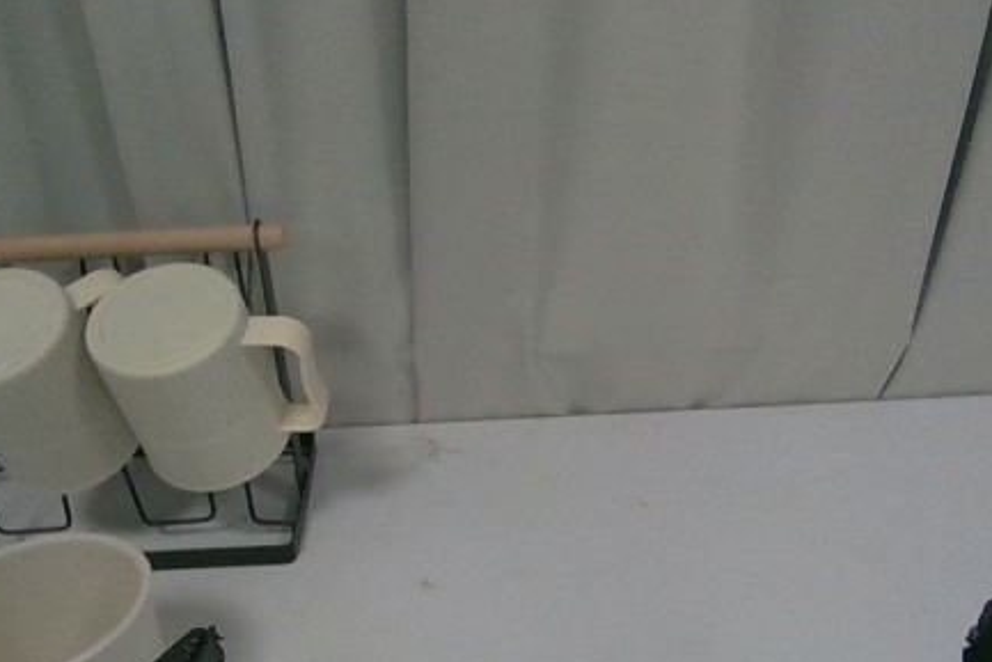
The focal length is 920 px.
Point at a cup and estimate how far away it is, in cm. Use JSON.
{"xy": [175, 342], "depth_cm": 42.2}
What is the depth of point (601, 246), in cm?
56.0
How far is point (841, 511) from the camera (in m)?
0.548
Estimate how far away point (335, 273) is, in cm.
56.1
